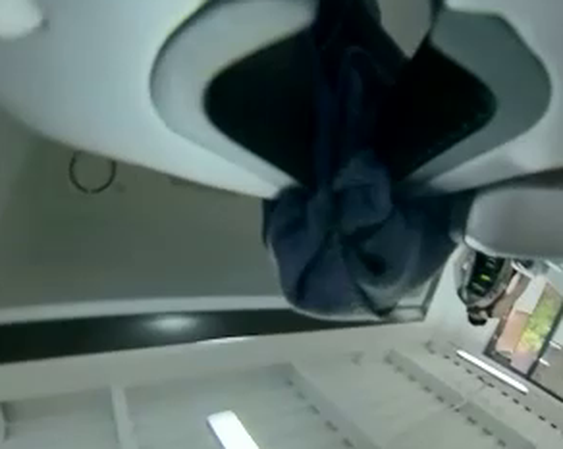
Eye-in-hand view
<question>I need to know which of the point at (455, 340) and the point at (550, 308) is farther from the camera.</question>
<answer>the point at (455, 340)</answer>
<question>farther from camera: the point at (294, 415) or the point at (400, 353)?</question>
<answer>the point at (400, 353)</answer>
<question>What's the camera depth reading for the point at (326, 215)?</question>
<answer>0.11 meters</answer>
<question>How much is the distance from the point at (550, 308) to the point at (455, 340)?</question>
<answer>1.75 meters</answer>
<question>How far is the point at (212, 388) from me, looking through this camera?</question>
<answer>2.44 meters</answer>
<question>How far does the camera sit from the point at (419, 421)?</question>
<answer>2.37 meters</answer>
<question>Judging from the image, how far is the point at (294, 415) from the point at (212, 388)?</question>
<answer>0.82 meters</answer>
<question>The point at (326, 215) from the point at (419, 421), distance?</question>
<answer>3.38 meters</answer>
